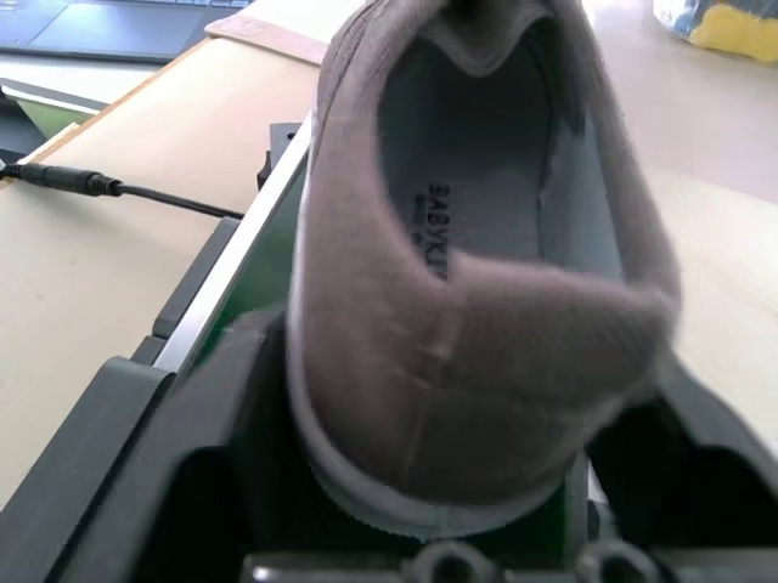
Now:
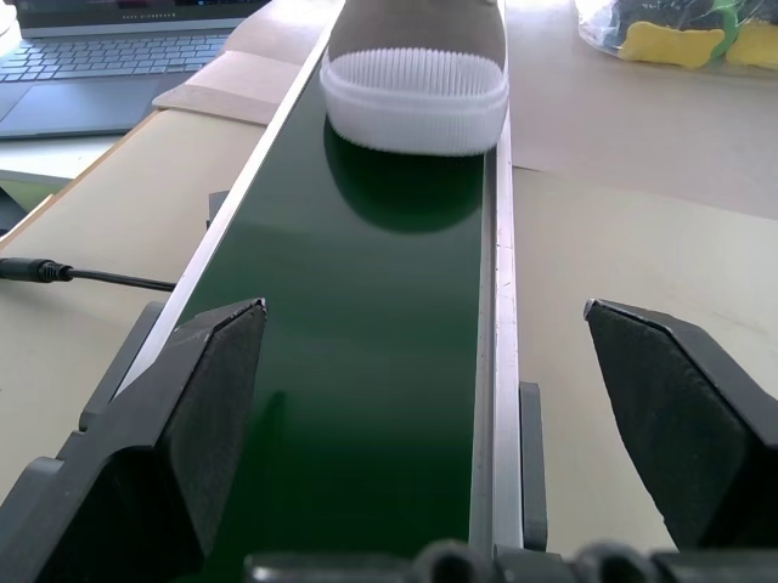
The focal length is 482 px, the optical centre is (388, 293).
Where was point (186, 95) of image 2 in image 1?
[240, 25]
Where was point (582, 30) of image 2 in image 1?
[657, 8]
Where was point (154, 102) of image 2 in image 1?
[207, 29]
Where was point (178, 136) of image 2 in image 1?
[229, 66]
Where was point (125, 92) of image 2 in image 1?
[167, 21]
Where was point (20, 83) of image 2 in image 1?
[58, 1]
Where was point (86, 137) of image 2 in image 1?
[122, 63]
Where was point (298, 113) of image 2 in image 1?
hidden
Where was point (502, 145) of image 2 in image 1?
hidden
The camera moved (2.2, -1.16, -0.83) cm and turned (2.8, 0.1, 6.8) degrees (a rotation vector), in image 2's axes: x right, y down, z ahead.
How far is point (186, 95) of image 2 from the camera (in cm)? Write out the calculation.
Match in image 1: (240, 25)
Lens distortion: small
With the camera's turn undone = (240, 25) rotated by (-2.8, -0.1, -6.8) degrees = (214, 74)
Shift in x = 214 − 186 = 28 px
Pixels from centre = 214 − 388 = -174 px
Depth = (focal length × move right − pixels from centre × move ahead) ÷ shift = (482 × 2.2 − (-174) × (-0.83)) ÷ 28 = (1060.4 − 144.42) ÷ 28 = 915.98 ÷ 28 = 32.7 cm
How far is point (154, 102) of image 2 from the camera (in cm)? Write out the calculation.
Match in image 1: (207, 29)
Lens distortion: small
With the camera's turn undone = (207, 29) rotated by (-2.8, -0.1, -6.8) degrees = (182, 81)
Shift in x = 182 − 154 = 28 px
Pixels from centre = 182 − 388 = -206 px
Depth = (focal length × move right − pixels from centre × move ahead) ÷ shift = (482 × 2.2 − (-206) × (-0.83)) ÷ 28 = (1060.4 − 170.98) ÷ 28 = 889.42 ÷ 28 = 31.8 cm
